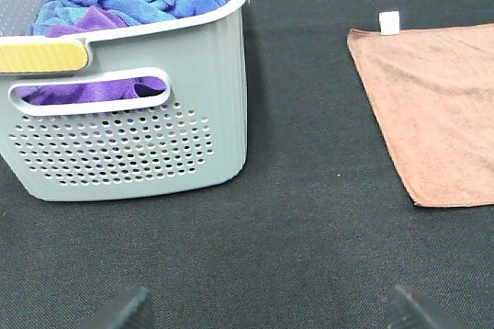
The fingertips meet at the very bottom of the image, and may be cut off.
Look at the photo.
Give the sideways, vertical and forward/back distances from the fingertips to the yellow strip located at (50, 55). Use a full sentence.
=> To land the fingertips on the yellow strip located at (50, 55), translate the gripper 14.9 cm left, 5.3 cm up and 23.7 cm forward.
what's the forward distance to the basket located at (173, 141) from the fingertips along the tool axis
Use a full sentence.
=> Measured along the approach axis, the fingertips are short of the basket located at (173, 141) by 30.5 cm.
Left or right of the gripper: the basket located at (173, 141)? Use a full sentence.
=> To reach the basket located at (173, 141), the hand has to go left.
